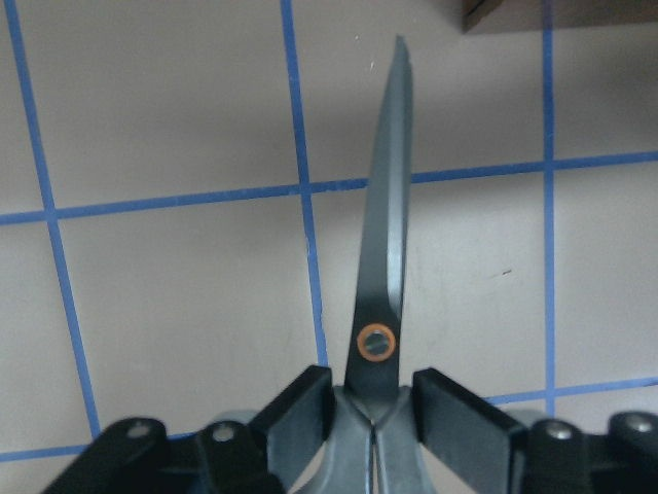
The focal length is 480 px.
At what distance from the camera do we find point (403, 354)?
1.572 feet

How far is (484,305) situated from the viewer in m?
0.478

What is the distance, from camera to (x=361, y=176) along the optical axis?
45.5cm

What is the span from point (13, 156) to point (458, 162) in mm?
413

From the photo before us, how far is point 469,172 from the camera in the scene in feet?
1.512

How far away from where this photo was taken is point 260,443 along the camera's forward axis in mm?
102

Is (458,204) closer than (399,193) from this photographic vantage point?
No

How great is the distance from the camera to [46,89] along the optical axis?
1.401 ft

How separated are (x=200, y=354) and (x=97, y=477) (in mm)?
396

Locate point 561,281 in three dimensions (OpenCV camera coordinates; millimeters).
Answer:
(231, 36, 481)

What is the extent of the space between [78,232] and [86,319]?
0.276 ft

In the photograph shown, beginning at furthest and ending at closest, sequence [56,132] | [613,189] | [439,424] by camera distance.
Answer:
1. [613,189]
2. [56,132]
3. [439,424]

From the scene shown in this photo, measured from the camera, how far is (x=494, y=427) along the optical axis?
0.346 ft

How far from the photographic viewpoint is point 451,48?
444mm

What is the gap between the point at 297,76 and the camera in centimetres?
44.0

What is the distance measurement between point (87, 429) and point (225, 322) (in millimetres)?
174

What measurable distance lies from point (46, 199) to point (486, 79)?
427 millimetres

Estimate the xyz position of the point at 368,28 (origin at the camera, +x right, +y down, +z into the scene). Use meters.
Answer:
(0.032, -0.200, 0.438)

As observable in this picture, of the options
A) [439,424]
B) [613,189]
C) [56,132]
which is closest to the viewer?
[439,424]

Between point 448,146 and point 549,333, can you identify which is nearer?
point 448,146

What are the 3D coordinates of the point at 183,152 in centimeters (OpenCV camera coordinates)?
(-13.9, -8.6, 44.2)

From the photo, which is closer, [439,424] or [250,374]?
[439,424]

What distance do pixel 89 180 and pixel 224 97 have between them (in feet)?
0.481
